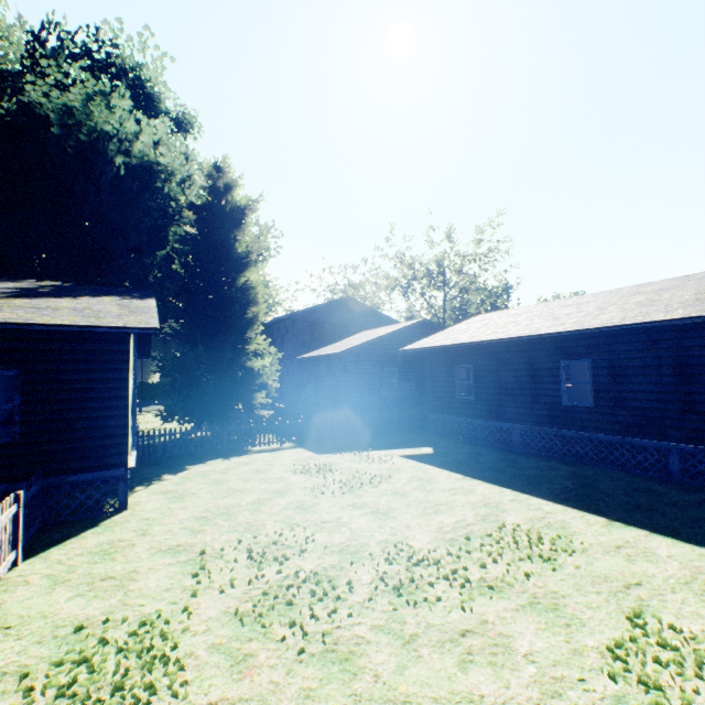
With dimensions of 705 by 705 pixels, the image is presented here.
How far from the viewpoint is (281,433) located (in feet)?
54.2

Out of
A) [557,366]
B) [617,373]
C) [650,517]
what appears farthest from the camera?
[557,366]

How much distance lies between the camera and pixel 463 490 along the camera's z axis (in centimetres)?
969

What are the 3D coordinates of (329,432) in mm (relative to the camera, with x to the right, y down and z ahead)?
(-1140, 4032, 17797)

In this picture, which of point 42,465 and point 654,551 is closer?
point 654,551

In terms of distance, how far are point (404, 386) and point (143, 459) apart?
14404 millimetres

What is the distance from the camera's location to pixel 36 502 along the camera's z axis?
7621 millimetres

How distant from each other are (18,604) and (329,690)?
497 cm

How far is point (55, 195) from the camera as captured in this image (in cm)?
1853

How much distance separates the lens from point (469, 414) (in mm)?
16281

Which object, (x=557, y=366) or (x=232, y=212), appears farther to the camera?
(x=232, y=212)

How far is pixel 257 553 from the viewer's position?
6516 mm

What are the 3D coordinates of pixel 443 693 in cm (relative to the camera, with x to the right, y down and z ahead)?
(93, 348, 360)

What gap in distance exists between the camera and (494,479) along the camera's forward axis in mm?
10602

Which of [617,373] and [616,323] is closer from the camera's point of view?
[616,323]

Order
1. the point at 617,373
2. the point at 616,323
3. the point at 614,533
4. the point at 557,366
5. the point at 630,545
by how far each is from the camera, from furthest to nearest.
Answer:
the point at 557,366
the point at 617,373
the point at 616,323
the point at 614,533
the point at 630,545

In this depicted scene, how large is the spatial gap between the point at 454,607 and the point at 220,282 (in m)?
17.8

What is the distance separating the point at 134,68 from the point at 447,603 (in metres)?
39.2

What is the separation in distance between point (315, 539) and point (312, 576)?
1314 mm

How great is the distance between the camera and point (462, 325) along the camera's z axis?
65.9 feet

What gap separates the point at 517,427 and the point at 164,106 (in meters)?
34.3

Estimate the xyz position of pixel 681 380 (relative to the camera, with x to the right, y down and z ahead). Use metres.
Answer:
(9.20, 0.79, 9.87)

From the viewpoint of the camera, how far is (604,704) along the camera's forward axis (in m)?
3.44
